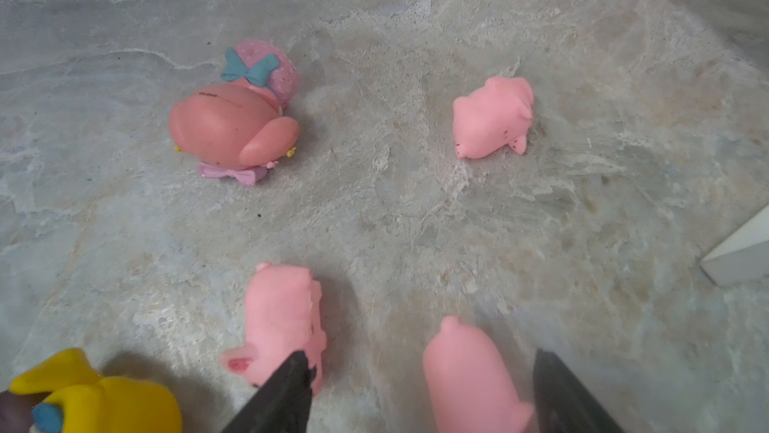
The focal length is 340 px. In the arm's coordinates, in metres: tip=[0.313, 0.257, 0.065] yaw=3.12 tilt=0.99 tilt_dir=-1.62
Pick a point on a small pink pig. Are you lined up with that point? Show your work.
Small pink pig: at (483, 416)
Going straight down, the gripper lands at: (423, 375)
Offset right in the picture ≈ 0.020 m
Offset up in the picture ≈ -0.012 m
Picture right, in the arm's axes = (cos(yaw), sin(yaw)) = (cos(3.12), sin(3.12)) = (-1.000, 0.022)
Picture up, in the arm's axes = (-sin(yaw), cos(yaw)) = (-0.022, -1.000)
Move = offset right * picture right + offset up * picture up = 0.020 * (-1.000, 0.022) + (-0.012) * (-0.022, -1.000) = (-0.020, 0.012) m
New position = tip + move = (0.313, 0.257) + (-0.020, 0.012) = (0.293, 0.269) m
Length of the move = sqrt((-0.020)^2 + 0.012^2) = 0.023 m
Lined up (within 0.02 m)? 0.023 >= 0.02, so no
